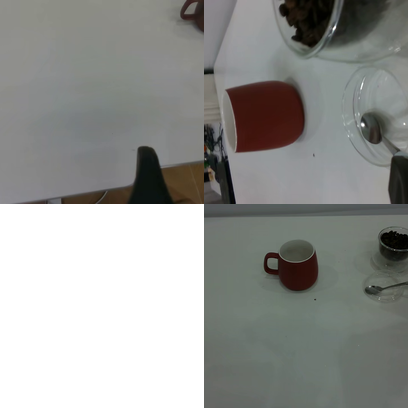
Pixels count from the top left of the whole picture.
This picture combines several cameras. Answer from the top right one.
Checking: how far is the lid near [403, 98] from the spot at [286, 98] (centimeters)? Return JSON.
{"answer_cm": 17.2}

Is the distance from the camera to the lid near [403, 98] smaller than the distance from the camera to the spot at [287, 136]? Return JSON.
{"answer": true}

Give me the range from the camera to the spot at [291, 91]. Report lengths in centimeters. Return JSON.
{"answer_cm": 34.2}

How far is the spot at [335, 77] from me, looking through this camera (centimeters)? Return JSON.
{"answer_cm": 26.5}

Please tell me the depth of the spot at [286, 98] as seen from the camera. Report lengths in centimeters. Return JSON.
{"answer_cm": 32.9}

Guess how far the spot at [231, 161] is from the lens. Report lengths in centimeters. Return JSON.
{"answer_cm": 87.7}

